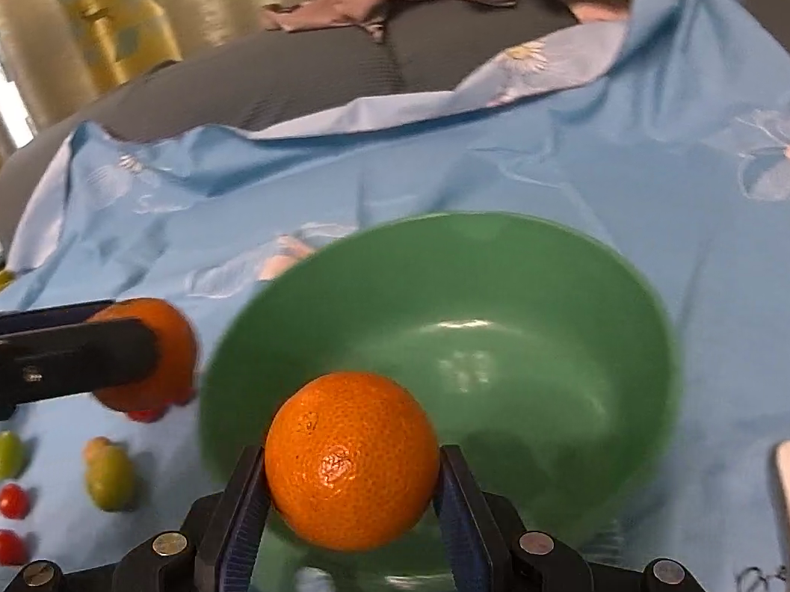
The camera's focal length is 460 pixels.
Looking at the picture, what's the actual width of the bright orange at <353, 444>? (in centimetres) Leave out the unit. 4.0
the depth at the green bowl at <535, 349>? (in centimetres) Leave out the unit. 24.8
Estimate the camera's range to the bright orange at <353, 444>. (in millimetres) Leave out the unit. 96
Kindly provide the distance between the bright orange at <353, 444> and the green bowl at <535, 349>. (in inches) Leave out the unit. 7.3
